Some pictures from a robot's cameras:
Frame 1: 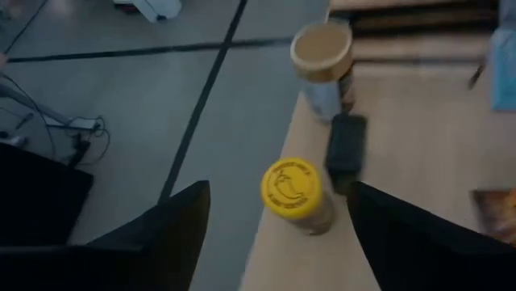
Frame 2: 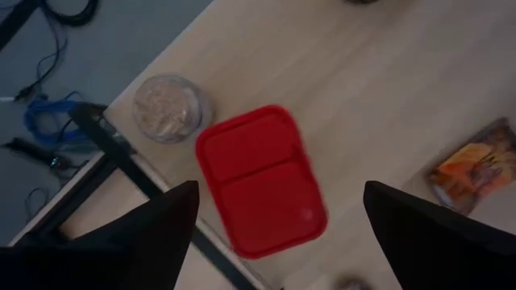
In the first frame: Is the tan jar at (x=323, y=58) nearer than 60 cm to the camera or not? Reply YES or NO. YES.
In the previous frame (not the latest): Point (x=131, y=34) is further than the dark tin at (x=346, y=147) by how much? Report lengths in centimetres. 227 cm.
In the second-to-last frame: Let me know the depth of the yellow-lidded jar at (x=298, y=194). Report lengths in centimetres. 20 cm.
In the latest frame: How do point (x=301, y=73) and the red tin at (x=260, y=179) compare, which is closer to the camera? The red tin at (x=260, y=179).
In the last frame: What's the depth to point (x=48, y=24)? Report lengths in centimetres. 108 cm.
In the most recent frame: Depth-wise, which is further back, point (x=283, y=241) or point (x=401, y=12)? Point (x=401, y=12).
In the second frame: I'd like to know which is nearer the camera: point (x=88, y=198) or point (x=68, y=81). Point (x=88, y=198).
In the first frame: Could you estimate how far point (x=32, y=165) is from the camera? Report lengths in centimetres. 143 cm.
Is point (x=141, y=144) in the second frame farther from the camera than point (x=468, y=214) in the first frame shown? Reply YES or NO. NO.
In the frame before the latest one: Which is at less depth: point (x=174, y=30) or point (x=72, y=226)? Point (x=72, y=226).
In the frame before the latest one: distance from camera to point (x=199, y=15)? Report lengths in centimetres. 224 cm.
